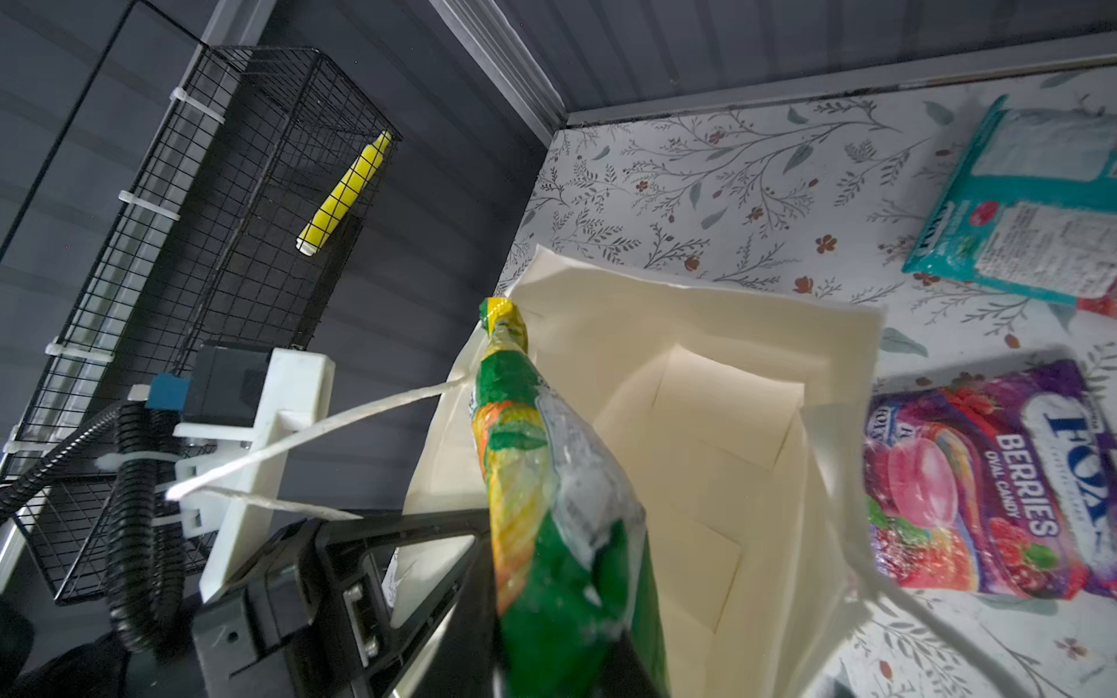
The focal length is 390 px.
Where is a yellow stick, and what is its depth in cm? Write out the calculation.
Pixel: (316, 234)
Opposite edges: (301, 252), (390, 134)
Size in the image = sqrt((390 - 301)^2 + (252 - 134)^2) = 148 px
Real size ≈ 11.9 cm
Depth = focal length * real size / size in the image = 390 * 11.9 / 148 = 31.4 cm
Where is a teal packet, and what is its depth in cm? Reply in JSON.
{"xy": [986, 231], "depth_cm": 27.1}
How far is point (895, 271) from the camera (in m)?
0.320
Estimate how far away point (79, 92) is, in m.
0.299
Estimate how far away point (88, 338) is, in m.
0.317
